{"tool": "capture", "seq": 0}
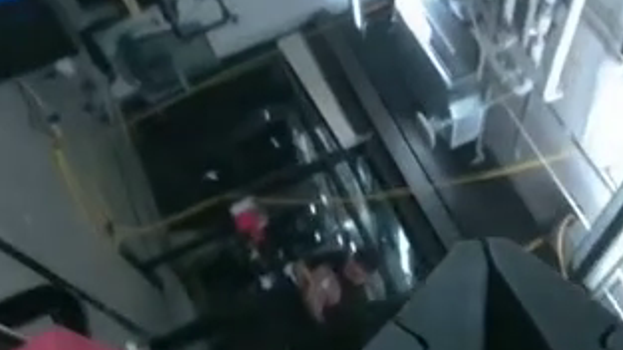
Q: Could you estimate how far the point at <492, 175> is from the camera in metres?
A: 4.47 m
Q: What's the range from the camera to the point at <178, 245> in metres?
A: 4.35 m
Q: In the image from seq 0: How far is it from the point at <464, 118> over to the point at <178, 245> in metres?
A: 2.08 m
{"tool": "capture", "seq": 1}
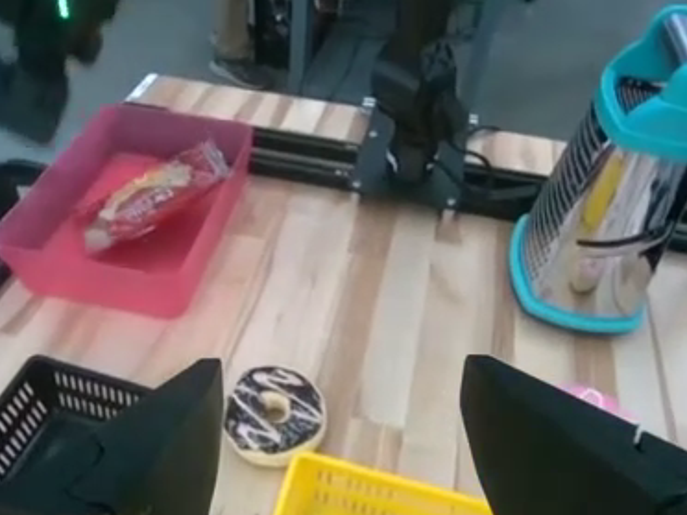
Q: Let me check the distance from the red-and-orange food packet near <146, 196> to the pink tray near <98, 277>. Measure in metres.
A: 0.13 m
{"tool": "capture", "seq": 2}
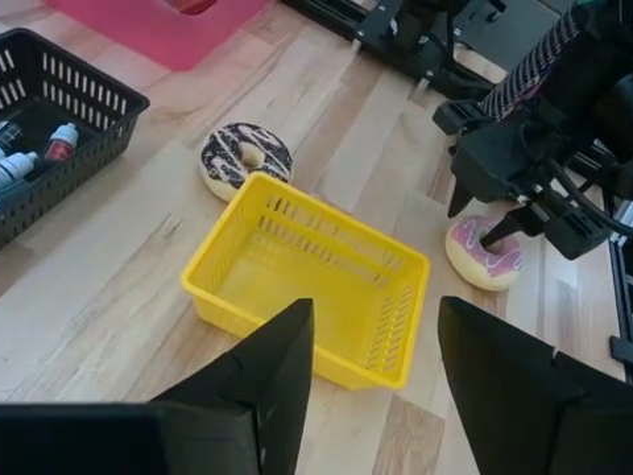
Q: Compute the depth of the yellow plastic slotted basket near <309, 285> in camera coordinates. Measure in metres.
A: 0.35 m
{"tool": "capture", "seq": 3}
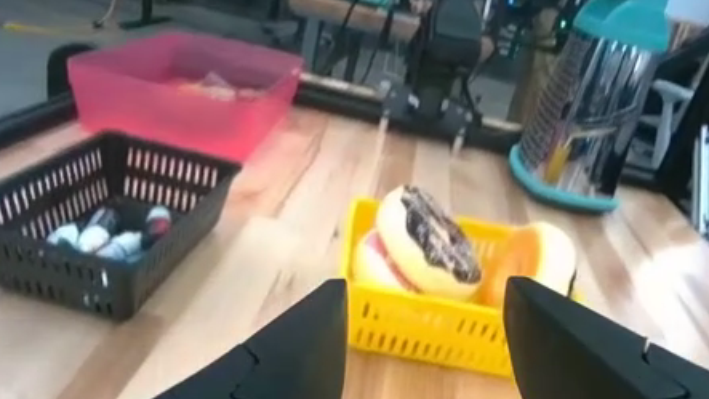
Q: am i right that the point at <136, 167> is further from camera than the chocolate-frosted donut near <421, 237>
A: yes
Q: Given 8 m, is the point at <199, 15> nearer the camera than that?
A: yes
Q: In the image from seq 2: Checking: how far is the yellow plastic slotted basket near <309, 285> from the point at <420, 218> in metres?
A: 0.16 m
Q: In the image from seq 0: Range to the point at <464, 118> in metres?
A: 4.40 m
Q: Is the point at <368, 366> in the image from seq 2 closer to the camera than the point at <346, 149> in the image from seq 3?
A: yes
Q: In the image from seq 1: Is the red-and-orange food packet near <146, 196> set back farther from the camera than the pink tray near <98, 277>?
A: yes
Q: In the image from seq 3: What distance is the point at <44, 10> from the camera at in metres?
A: 3.83 m
